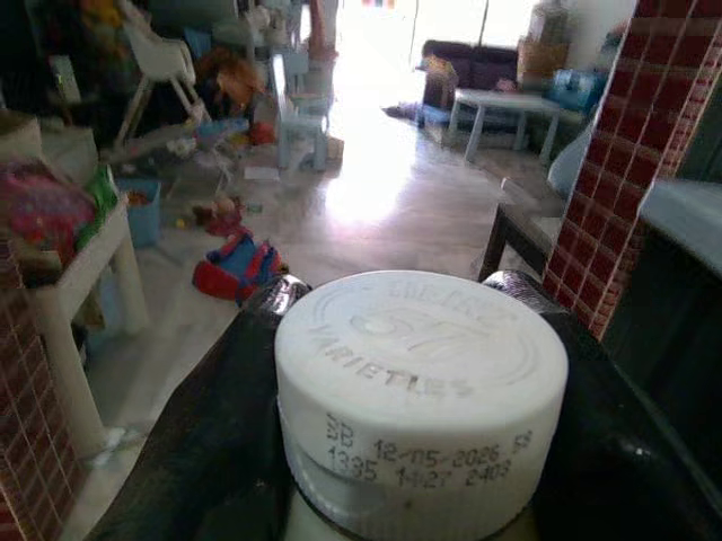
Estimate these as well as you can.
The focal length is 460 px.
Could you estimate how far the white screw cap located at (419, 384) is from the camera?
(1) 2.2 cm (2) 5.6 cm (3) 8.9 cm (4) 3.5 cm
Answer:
(2) 5.6 cm
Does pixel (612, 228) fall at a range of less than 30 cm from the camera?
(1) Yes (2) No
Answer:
(2) No
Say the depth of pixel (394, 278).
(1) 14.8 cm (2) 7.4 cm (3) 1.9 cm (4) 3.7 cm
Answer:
(2) 7.4 cm
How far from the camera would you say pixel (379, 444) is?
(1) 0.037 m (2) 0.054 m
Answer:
(2) 0.054 m
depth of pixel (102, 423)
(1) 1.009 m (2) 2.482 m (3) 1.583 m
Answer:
(1) 1.009 m
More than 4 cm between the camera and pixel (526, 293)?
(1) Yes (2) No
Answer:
(1) Yes
